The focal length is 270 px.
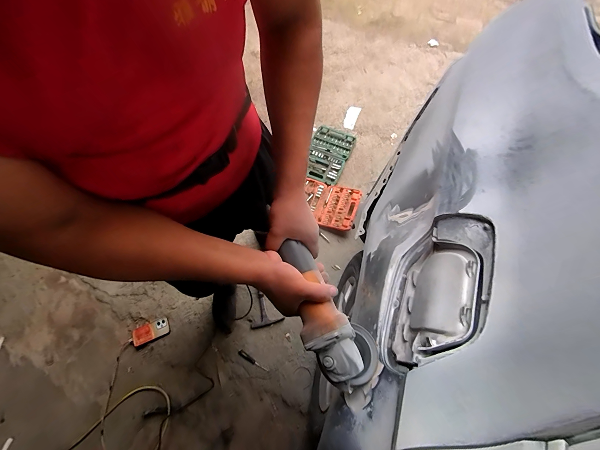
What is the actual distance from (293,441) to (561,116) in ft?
4.130

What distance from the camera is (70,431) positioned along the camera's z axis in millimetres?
1078

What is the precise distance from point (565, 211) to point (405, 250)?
0.750 ft

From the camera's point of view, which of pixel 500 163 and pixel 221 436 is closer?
pixel 500 163

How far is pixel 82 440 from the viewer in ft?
3.445

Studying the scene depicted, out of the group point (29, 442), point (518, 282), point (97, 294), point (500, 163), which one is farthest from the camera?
point (97, 294)

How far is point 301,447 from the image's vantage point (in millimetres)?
1035

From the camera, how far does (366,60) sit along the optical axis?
204.9 centimetres

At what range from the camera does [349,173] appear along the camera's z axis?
5.306 feet

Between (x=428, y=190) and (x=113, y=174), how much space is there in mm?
524

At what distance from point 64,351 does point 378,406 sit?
1.455 m

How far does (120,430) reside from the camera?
1088 millimetres

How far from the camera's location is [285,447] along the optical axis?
3.411 feet

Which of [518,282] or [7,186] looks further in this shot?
[518,282]

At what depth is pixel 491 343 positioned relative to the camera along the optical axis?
33.4 centimetres

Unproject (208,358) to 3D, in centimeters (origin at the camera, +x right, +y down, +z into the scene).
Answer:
(-39.7, 58.3, 118.8)

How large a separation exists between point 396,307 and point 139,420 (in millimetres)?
1231

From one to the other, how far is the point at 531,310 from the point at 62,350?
65.99 inches

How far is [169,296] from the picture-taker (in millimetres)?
1311

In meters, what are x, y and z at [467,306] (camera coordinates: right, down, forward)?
(0.232, 0.112, 0.376)

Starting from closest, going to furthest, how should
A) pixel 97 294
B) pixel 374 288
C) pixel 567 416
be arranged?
pixel 567 416, pixel 374 288, pixel 97 294

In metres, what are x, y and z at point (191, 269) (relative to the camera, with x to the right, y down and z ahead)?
(-0.153, 0.064, 0.386)

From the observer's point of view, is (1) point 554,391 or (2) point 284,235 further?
(2) point 284,235
